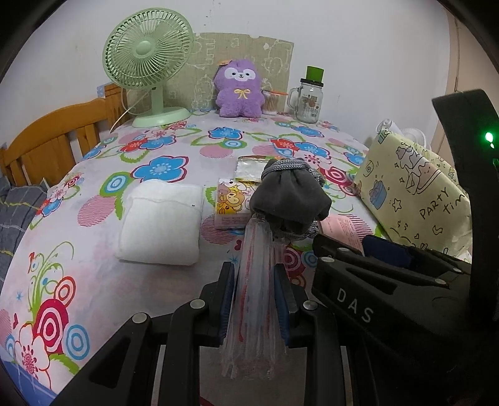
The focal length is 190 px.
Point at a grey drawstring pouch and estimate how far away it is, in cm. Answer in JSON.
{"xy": [288, 200], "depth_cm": 12.6}
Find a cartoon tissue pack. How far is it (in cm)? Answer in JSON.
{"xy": [232, 203], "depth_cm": 15.9}
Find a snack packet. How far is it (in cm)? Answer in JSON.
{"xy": [249, 168], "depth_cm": 17.7}
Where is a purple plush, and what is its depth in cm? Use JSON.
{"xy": [238, 89], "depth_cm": 44.0}
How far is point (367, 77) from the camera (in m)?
0.54
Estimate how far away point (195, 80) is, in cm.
48.9
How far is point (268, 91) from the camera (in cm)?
50.6
